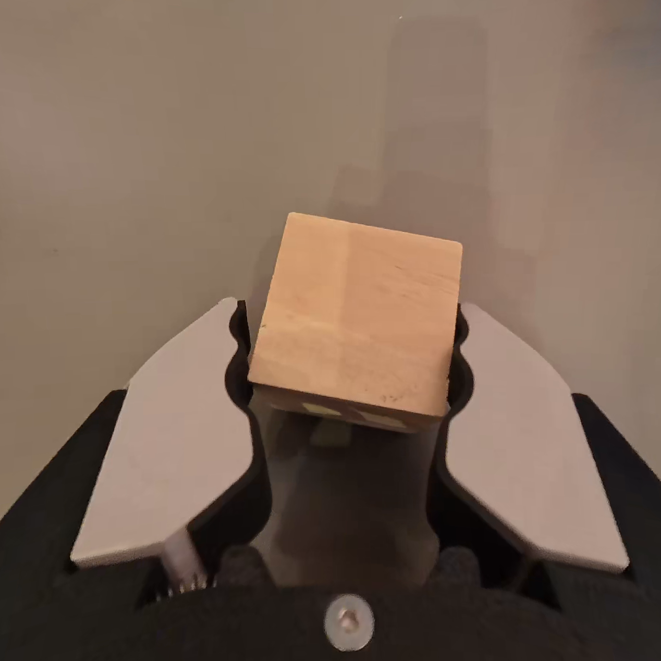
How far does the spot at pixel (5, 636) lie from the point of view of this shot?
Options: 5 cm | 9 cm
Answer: 5 cm
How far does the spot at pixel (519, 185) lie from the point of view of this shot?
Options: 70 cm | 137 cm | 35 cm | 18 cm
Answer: 18 cm
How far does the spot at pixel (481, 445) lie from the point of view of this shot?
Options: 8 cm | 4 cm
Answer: 8 cm
